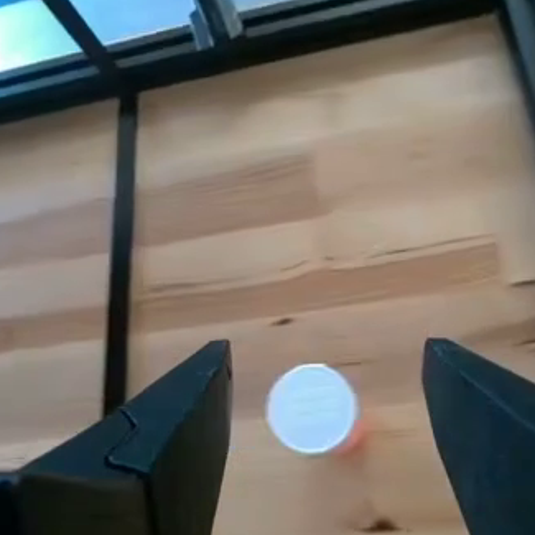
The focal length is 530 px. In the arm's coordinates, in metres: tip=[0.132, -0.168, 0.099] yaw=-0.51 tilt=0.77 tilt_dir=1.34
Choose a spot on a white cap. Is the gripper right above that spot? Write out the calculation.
White cap: pixel (305, 432)
Where the gripper would land: (388, 420)
Offset right in the picture ≈ -0.020 m
Offset up in the picture ≈ -0.009 m
Picture right, in the arm's axes = (cos(yaw), sin(yaw)) = (cos(-0.51), sin(-0.51)) = (0.873, -0.488)
Picture up, in the arm's axes = (-sin(yaw), cos(yaw)) = (0.488, 0.873)
Move = offset right × picture right + offset up × picture up = -0.020 × (0.873, -0.488) + (-0.009) × (0.488, 0.873) = (-0.022, 0.002) m
New position = tip + move = (0.132, -0.168) + (-0.022, 0.002) = (0.110, -0.166) m
Distance to move = √((-0.022)² + 0.002²) = 0.022 m
Lined up (within 0.02 m)? 0.022 ≥ 0.02, so no
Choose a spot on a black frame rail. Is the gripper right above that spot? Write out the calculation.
Black frame rail: pixel (409, 2)
Where the gripper would land: (388, 420)
Offset right in the picture ≈ 0.025 m
Offset up in the picture ≈ 0.204 m
Picture right, in the arm's axes = (cos(yaw), sin(yaw)) = (cos(-0.51), sin(-0.51)) = (0.873, -0.488)
Picture up, in the arm's axes = (-sin(yaw), cos(yaw)) = (0.488, 0.873)
Move = offset right × picture right + offset up × picture up = 0.025 × (0.873, -0.488) + 0.204 × (0.488, 0.873) = (0.121, 0.166) m
New position = tip + move = (0.132, -0.168) + (0.121, 0.166) = (0.253, -0.002) m
Distance to move = √(0.121² + 0.166²) = 0.205 m
Lined up (within 0.02 m)? 0.205 ≥ 0.02, so no
